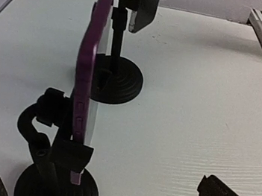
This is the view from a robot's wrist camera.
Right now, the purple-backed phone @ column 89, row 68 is 6.7 centimetres from the gripper tips.
